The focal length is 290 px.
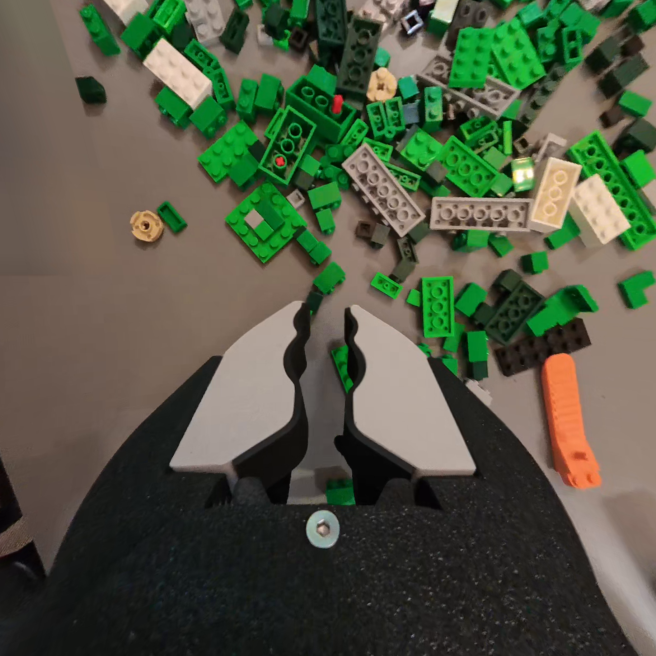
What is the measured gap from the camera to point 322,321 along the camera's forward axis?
6.42 inches

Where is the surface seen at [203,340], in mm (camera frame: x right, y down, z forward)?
(-71, 7, 164)

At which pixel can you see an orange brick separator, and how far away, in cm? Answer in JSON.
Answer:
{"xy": [567, 421], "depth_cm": 15.8}

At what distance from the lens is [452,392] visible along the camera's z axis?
8.2 cm

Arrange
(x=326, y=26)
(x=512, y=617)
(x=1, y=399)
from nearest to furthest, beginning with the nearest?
(x=512, y=617), (x=326, y=26), (x=1, y=399)

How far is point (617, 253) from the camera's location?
159 mm

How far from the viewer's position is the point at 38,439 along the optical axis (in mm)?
168

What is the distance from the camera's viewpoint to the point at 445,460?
0.064 metres

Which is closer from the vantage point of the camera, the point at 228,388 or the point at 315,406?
the point at 228,388

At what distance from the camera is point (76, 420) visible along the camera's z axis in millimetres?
167

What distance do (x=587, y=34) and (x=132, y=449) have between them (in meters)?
0.257

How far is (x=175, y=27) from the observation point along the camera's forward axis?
0.147 metres

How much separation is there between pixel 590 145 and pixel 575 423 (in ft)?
0.479

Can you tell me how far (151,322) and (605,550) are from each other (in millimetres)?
293

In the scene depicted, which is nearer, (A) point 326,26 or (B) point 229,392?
(B) point 229,392

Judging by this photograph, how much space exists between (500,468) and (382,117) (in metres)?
0.162

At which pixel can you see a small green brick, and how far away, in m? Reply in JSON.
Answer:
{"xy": [330, 277], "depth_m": 0.153}

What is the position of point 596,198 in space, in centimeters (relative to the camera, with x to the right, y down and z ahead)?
(13.6, -6.5, 14.7)

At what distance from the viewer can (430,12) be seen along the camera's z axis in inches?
5.77
